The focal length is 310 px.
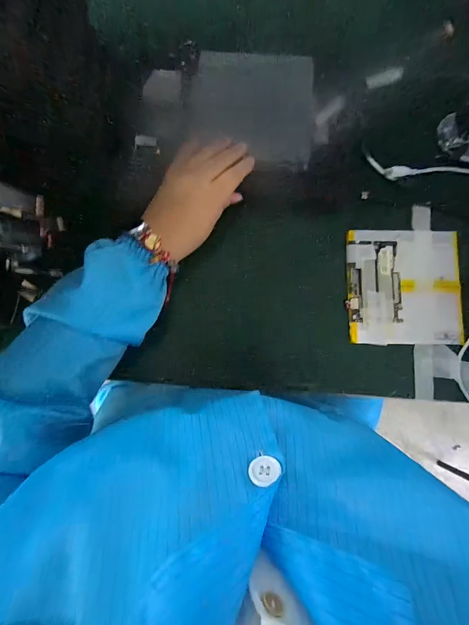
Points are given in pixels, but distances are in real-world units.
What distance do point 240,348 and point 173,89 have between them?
0.307 m

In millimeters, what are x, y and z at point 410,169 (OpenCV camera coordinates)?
(201, -163, 359)

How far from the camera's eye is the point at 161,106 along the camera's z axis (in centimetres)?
36.0

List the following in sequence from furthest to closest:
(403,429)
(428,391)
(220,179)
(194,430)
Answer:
(403,429) > (428,391) > (220,179) > (194,430)

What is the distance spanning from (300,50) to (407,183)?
20.4cm

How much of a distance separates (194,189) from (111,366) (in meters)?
0.192

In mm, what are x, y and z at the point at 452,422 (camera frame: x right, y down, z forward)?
(734, 371, 1060)

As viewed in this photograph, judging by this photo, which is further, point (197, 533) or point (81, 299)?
point (81, 299)

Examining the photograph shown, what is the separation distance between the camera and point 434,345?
0.346 m

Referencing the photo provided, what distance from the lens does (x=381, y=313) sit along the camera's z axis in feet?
1.130

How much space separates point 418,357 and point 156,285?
0.292 m

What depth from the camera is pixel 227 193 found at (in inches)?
12.50

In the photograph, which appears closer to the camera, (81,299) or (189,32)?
(81,299)

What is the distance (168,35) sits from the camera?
35.0cm

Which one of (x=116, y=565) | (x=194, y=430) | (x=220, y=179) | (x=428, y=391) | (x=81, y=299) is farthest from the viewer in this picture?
(x=428, y=391)

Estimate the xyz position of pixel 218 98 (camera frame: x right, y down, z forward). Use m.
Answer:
(-0.019, -0.250, 0.367)

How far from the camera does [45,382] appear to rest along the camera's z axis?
0.252m

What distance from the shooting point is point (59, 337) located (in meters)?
0.265

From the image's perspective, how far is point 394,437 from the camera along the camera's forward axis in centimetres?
108.9

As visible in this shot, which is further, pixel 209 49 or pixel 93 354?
pixel 209 49

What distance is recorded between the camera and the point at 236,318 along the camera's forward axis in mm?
369

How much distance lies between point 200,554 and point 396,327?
0.293m

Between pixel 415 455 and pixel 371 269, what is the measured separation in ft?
3.328
